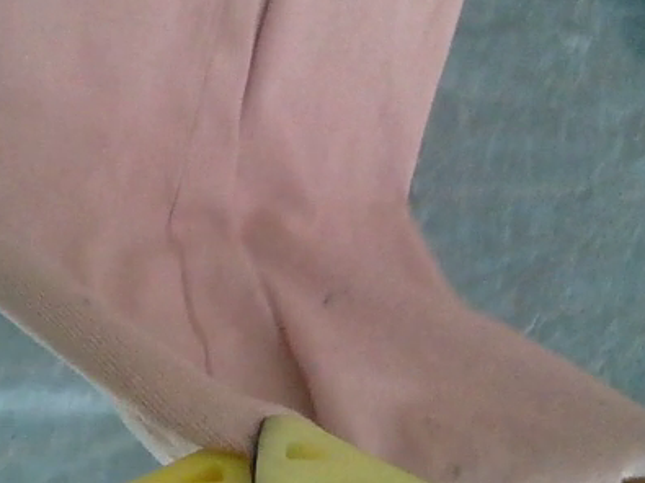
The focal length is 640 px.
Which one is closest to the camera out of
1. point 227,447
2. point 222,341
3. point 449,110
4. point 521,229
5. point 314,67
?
point 227,447

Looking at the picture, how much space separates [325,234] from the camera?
10.97 inches

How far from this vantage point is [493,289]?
1.301ft

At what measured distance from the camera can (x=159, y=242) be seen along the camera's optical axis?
0.23m

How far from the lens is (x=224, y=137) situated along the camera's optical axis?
243 millimetres

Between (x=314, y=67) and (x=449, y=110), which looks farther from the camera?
(x=449, y=110)

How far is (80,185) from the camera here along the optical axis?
8.20 inches

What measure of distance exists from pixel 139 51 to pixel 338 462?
0.585ft

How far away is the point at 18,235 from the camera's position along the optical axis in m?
0.19

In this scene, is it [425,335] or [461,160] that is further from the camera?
[461,160]

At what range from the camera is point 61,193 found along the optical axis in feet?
0.67

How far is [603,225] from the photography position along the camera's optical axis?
0.47 meters

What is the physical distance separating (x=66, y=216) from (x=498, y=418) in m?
0.15

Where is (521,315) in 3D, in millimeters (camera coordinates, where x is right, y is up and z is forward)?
(124, -46, 423)

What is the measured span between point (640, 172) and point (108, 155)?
0.40 metres

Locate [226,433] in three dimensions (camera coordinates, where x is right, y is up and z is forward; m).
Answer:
(-0.012, -0.024, 0.081)

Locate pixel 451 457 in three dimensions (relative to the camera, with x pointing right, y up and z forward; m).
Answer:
(0.038, -0.064, 0.198)

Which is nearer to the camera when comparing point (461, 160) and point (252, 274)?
point (252, 274)

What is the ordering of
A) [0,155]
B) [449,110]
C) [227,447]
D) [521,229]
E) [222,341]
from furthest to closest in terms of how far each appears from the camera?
[521,229]
[449,110]
[222,341]
[0,155]
[227,447]

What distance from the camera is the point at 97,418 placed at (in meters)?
0.24

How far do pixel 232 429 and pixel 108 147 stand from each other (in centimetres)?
15.7

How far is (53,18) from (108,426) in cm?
15.4

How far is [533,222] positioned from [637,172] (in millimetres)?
125
